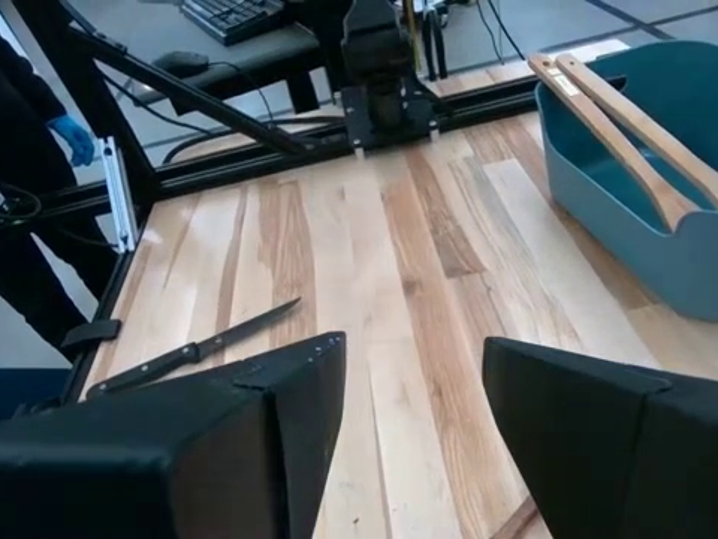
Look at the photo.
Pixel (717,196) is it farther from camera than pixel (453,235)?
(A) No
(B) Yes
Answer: A
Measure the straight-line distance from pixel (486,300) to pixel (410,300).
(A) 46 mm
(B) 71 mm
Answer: B
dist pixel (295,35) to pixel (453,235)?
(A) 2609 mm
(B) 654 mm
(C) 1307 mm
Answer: B
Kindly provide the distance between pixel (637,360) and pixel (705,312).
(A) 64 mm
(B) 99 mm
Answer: A
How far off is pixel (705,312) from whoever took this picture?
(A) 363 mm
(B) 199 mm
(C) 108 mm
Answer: A
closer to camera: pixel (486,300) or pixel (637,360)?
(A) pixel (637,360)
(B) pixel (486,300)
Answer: A
